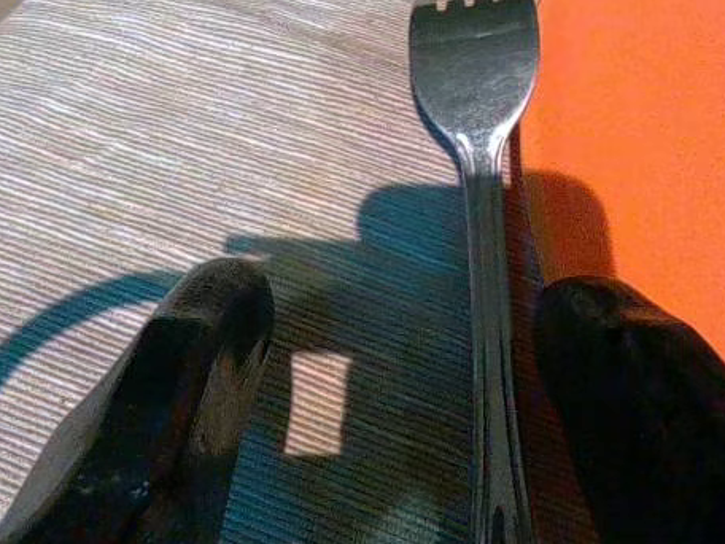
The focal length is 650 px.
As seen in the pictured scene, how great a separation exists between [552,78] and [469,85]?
0.024m

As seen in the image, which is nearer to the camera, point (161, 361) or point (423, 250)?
point (161, 361)

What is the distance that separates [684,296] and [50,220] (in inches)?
4.69

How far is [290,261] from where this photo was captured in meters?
0.120

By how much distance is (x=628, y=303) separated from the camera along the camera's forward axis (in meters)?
0.086

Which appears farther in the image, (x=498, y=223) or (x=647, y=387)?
(x=498, y=223)

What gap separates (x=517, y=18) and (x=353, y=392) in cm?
8.1

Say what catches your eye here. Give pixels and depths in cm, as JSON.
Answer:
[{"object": "fork", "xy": [476, 202], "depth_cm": 11.8}, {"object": "orange plate", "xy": [659, 153], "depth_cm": 13.5}]

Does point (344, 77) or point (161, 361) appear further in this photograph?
point (344, 77)

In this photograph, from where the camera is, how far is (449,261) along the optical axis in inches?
4.73

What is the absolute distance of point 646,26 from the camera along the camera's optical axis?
5.77 inches

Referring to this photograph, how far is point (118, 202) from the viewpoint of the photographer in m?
0.123

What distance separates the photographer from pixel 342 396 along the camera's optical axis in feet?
0.357

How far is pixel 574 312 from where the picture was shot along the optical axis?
0.092 metres

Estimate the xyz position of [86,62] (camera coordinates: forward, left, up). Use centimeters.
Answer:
(13.9, 6.1, 4.6)

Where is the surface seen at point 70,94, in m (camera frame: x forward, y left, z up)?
(0.135, 0.063, 0.038)

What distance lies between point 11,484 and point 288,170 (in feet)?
0.239

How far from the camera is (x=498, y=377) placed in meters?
0.103
